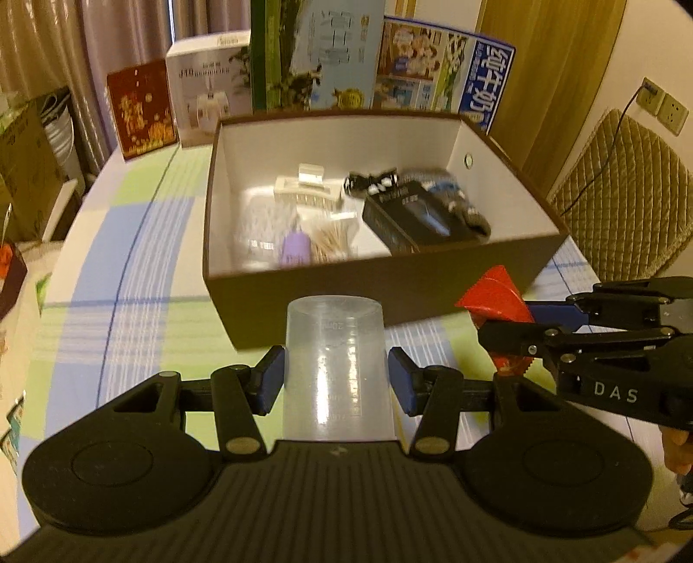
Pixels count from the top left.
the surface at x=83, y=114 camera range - 99.5 centimetres.
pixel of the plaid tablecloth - x=143, y=242
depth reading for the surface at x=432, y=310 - 31.3 centimetres.
